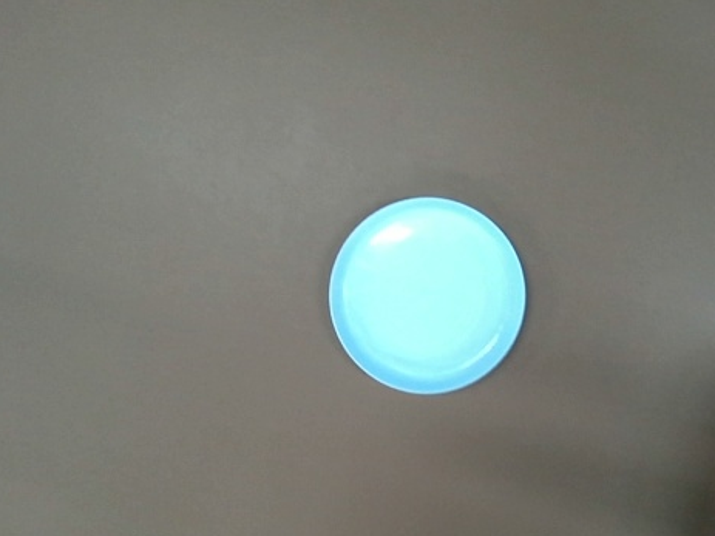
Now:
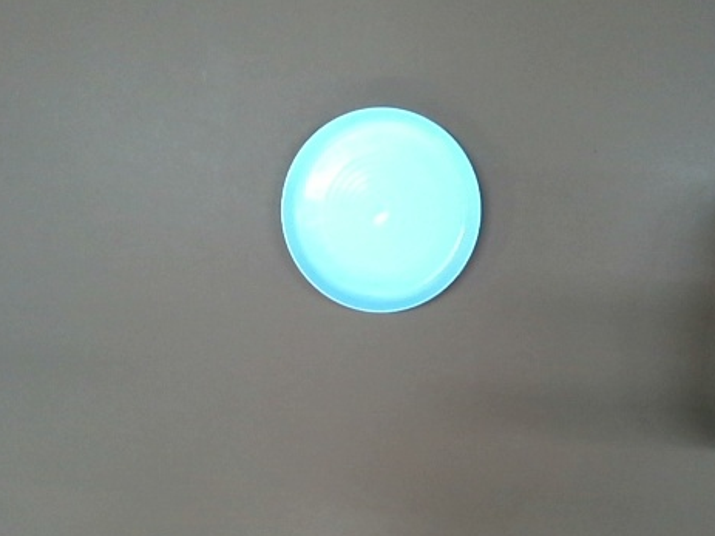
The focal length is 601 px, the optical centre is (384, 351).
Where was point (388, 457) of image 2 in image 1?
[381, 529]
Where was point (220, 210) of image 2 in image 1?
[272, 259]
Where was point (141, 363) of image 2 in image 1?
[162, 386]
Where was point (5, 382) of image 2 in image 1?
[25, 375]
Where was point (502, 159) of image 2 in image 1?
[552, 271]
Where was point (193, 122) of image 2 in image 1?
[266, 172]
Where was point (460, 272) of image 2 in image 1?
[491, 369]
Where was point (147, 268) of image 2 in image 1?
[190, 297]
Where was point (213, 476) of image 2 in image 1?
[207, 510]
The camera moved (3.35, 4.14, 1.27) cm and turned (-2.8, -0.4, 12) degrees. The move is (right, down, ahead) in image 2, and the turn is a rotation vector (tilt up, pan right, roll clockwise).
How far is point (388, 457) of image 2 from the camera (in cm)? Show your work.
Same point in image 1: (381, 529)
Lens distortion: small
With the camera's turn undone = (381, 529) rotated by (2.8, 0.4, -12) degrees = (419, 494)
Parallax in y = 494 - 457 = 37 px
Pixels from centre = 494 - 351 = 143 px
Depth = (focal length · move down - pixels from centre · move ahead) / parallax = (601 · 4.14 - 143 · 1.27) / 37 = (2488.14 - 181.61) / 37 = 2306.53 / 37 = 62.3 cm
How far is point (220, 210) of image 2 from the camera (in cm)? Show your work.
Same point in image 1: (272, 259)
Lens distortion: small
With the camera's turn undone = (272, 259) rotated by (2.8, 0.4, -12) degrees = (256, 254)
Parallax in y = 254 - 210 = 44 px
Pixels from centre = 254 - 351 = -97 px
Depth = (focal length · move down - pixels from centre · move ahead) / parallax = (601 · 4.14 - (-97) · 1.27) / 44 = (2488.14 - (-123.19)) / 44 = 2611.33 / 44 = 59.3 cm
